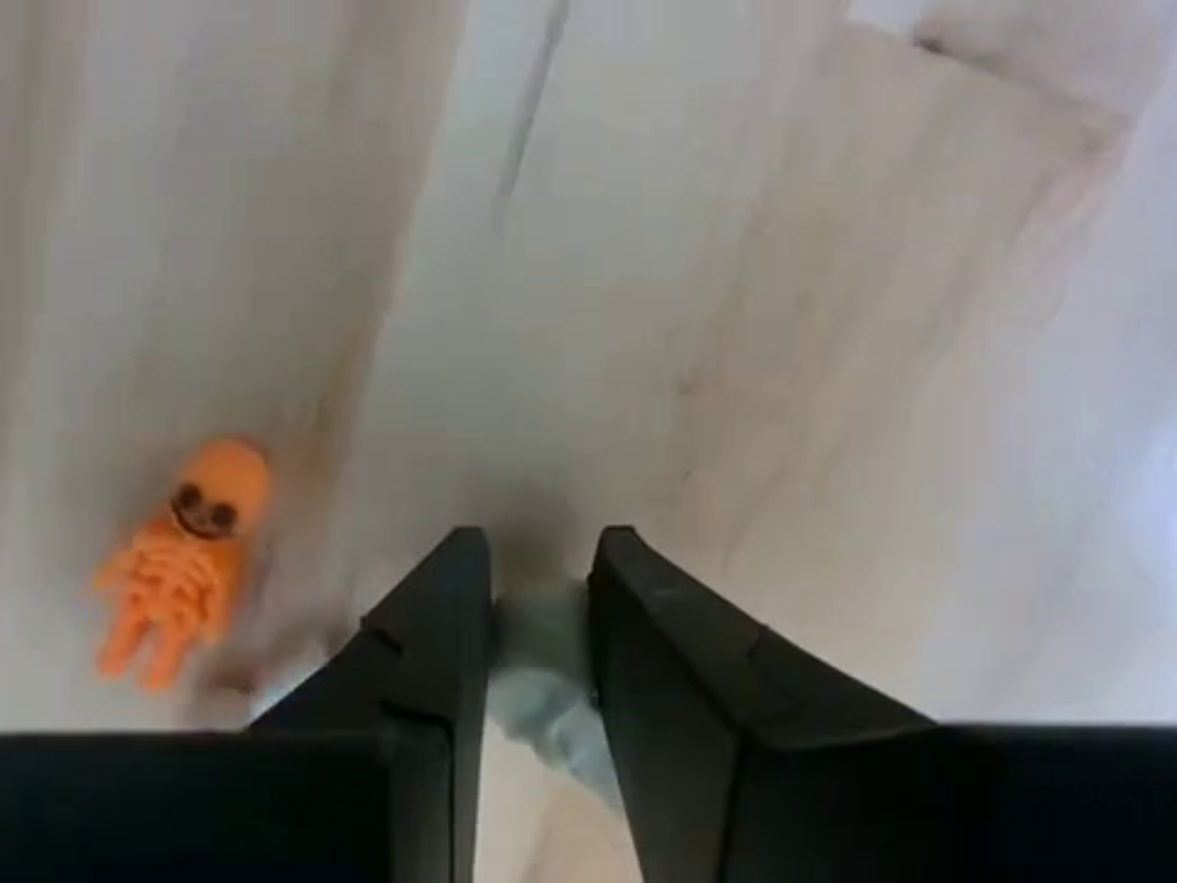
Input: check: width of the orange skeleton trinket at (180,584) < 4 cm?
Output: Yes
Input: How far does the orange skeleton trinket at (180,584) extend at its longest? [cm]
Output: Approximately 3.7 cm
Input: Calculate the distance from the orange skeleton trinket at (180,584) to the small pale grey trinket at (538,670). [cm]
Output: Approximately 4.8 cm
